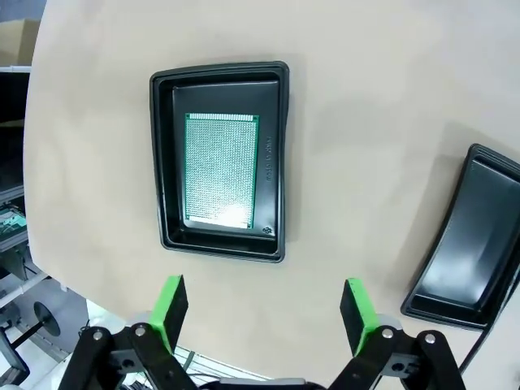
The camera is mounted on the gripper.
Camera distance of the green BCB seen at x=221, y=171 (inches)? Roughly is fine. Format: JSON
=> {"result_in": 12}
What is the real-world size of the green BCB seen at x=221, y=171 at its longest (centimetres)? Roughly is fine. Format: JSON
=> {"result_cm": 12}
